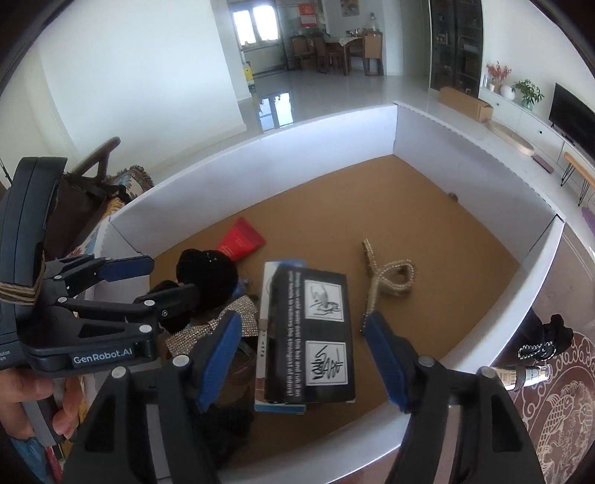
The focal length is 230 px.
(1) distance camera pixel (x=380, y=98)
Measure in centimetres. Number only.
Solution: 208
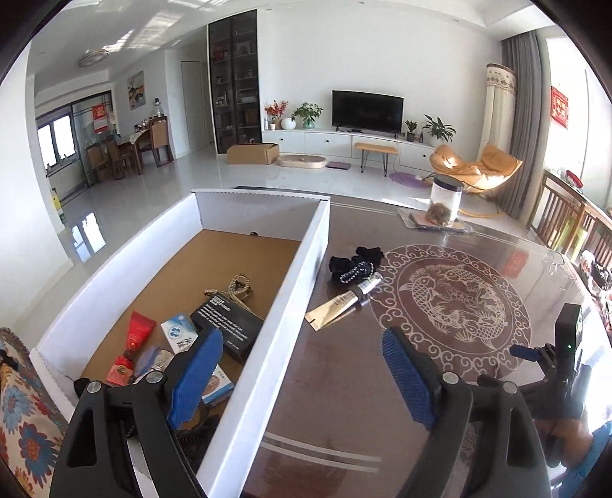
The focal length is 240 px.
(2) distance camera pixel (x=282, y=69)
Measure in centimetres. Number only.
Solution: 231
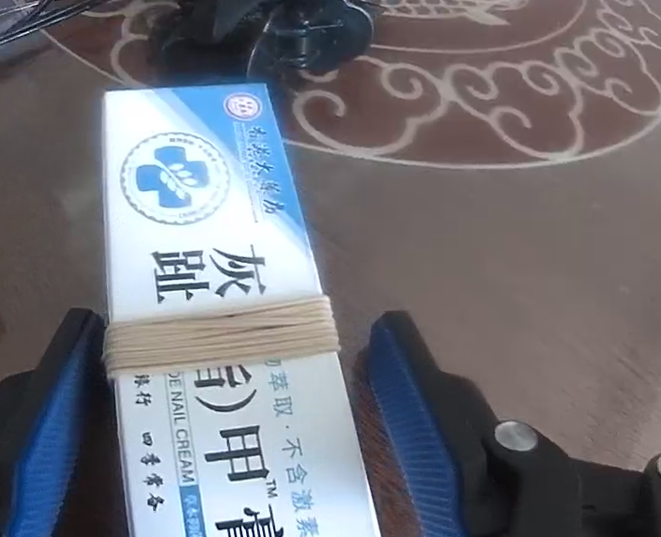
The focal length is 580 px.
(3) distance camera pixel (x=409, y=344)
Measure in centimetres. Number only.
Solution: 11
